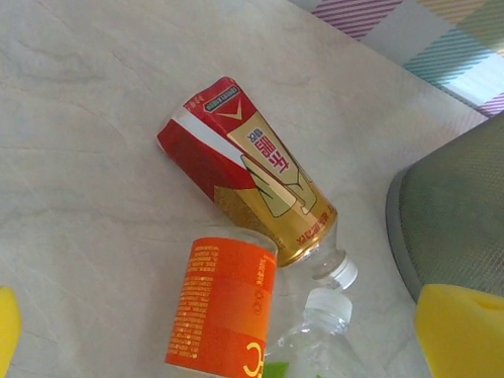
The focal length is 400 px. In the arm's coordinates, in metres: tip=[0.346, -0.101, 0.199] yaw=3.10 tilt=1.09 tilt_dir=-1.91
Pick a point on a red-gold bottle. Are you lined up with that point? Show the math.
Red-gold bottle: at (249, 176)
Where the gripper would land if lowered vertically: (63, 362)
Error right in the picture ~ 0.090 m
Error up in the picture ~ 0.115 m
Picture right, in the arm's axes = (cos(yaw), sin(yaw)) = (cos(3.10), sin(3.10)) = (-0.999, 0.042)
Picture up, in the arm's axes = (-sin(yaw), cos(yaw)) = (-0.042, -0.999)
Move = error right * picture right + error up * picture up = 0.090 * (-0.999, 0.042) + 0.115 * (-0.042, -0.999) = (-0.095, -0.111) m
Target = tip + move = (0.346, -0.101) + (-0.095, -0.111) = (0.251, -0.212) m
Length of the move = sqrt((-0.095)**2 + (-0.111)**2) = 0.146 m
Lined up (within 0.02 m)? 0.146 >= 0.02, so no
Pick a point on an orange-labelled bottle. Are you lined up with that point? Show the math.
Orange-labelled bottle: at (221, 308)
Where the gripper would land if lowered vertically: (63, 362)
Error right in the picture ~ 0.071 m
Error up in the picture ~ 0.026 m
Picture right, in the arm's axes = (cos(yaw), sin(yaw)) = (cos(3.10), sin(3.10)) = (-0.999, 0.042)
Picture up, in the arm's axes = (-sin(yaw), cos(yaw)) = (-0.042, -0.999)
Move = error right * picture right + error up * picture up = 0.071 * (-0.999, 0.042) + 0.026 * (-0.042, -0.999) = (-0.072, -0.023) m
Target = tip + move = (0.346, -0.101) + (-0.072, -0.023) = (0.274, -0.124) m
Length of the move = sqrt((-0.072)**2 + (-0.023)**2) = 0.076 m
Lined up (within 0.02 m)? 0.076 >= 0.02, so no
